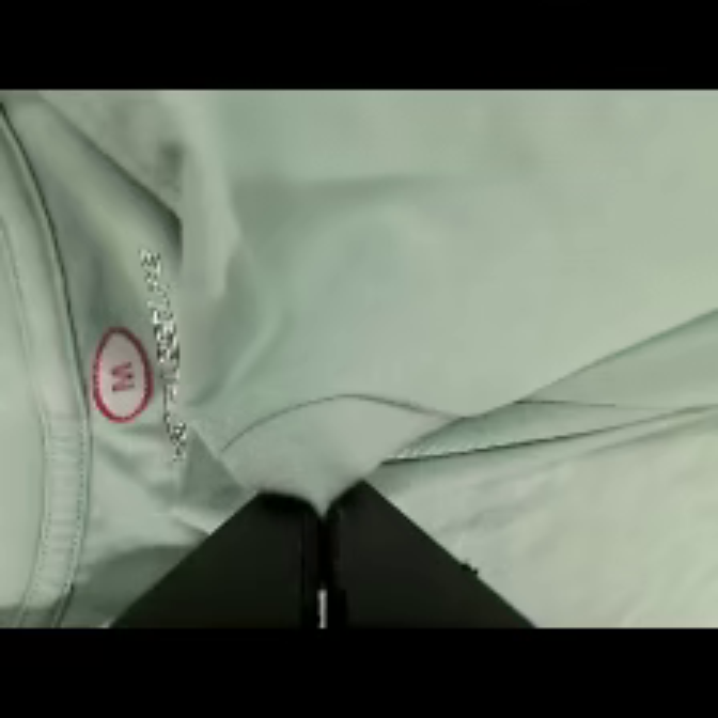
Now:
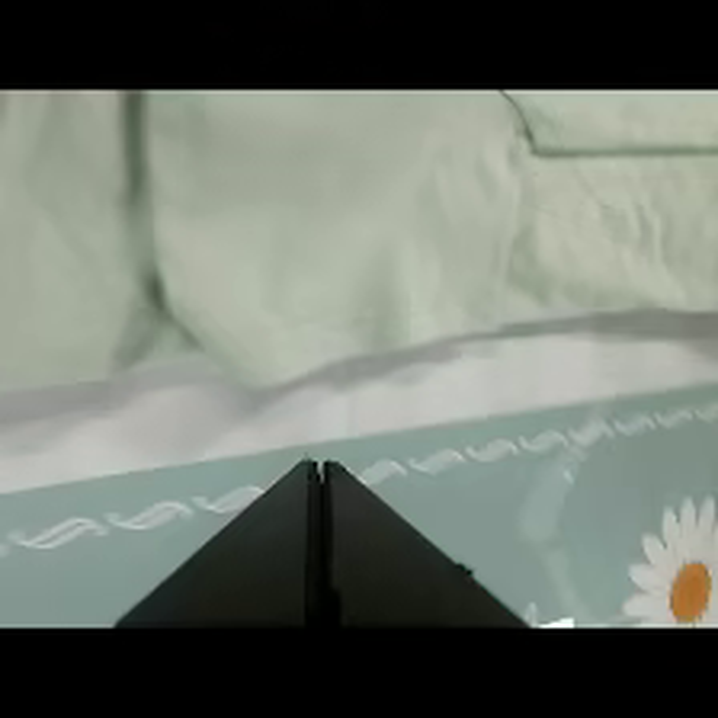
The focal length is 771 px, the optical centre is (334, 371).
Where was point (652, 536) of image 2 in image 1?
out of view
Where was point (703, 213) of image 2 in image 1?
out of view
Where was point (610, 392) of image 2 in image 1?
out of view
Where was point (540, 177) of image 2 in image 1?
out of view
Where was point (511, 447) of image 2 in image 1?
out of view
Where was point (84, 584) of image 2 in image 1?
out of view
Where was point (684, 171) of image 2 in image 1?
out of view
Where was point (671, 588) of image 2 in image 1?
out of view
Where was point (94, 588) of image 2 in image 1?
out of view
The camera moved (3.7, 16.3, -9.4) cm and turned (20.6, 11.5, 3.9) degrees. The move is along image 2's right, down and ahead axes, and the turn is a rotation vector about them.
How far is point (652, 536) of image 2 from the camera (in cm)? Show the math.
Same point in image 1: out of view, so can't triangulate
Estimated depth: about 45.1 cm
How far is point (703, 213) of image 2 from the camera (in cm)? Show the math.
Same point in image 1: out of view, so can't triangulate
Estimated depth: about 46.2 cm
